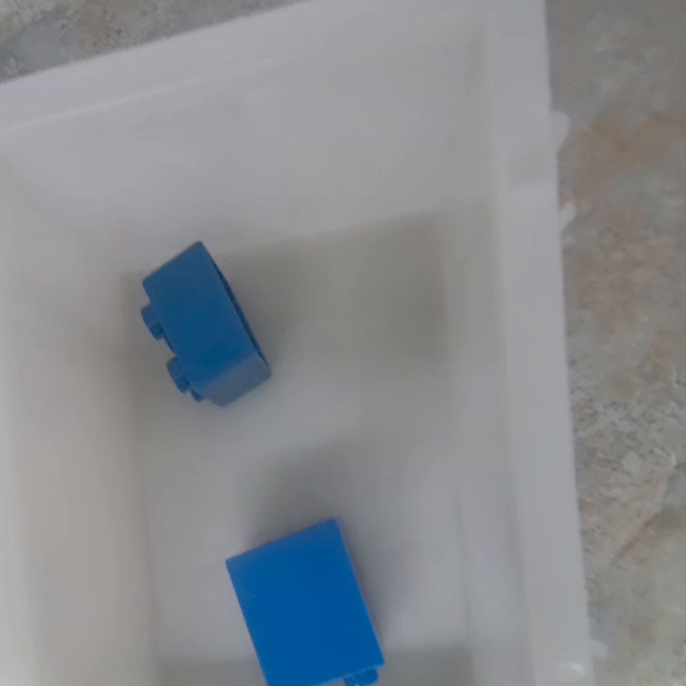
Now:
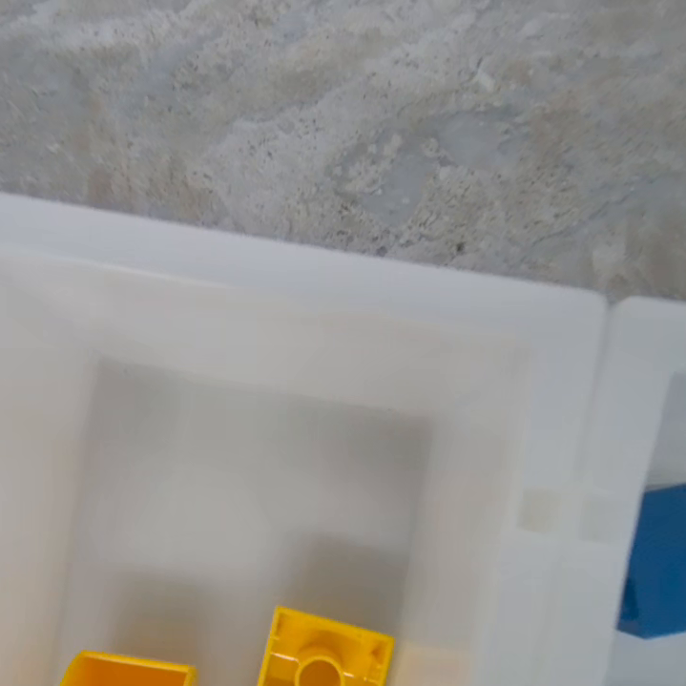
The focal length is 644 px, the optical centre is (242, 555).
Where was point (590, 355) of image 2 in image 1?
out of view
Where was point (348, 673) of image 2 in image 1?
hidden
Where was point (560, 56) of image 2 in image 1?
out of view
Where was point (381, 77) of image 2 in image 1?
out of view
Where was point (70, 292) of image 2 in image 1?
out of view
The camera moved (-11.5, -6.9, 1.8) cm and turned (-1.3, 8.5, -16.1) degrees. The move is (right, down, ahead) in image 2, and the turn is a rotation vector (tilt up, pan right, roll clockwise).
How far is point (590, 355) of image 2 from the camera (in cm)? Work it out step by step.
Same point in image 1: out of view, so can't triangulate
Estimated depth: about 10.6 cm
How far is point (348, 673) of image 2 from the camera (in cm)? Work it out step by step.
Same point in image 1: hidden, so can't triangulate
Estimated depth: about 16.9 cm
